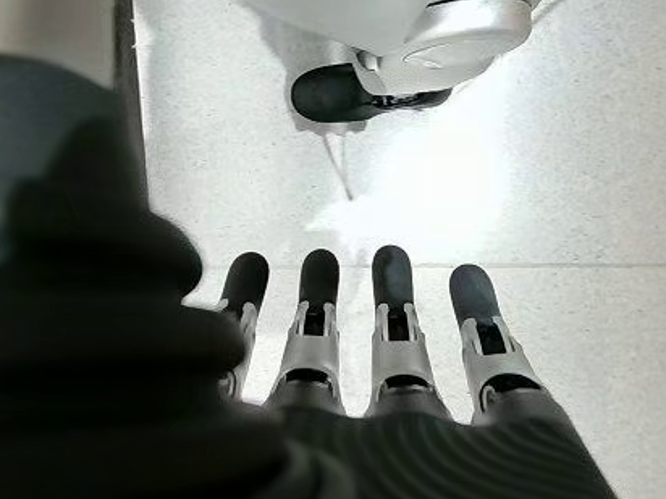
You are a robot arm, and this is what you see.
**Question:** In three-dimensional space, how far apart are pixel column 577, row 238 and pixel column 316, row 201?
**Answer:** approximately 286 mm

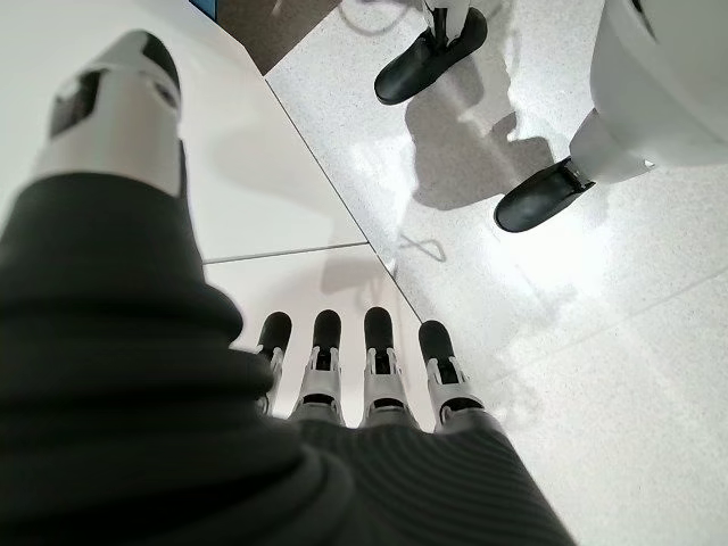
**Question:** In three-dimensional space, how far apart are pixel column 615, row 207 and pixel column 476, row 102?
**Answer:** approximately 235 mm

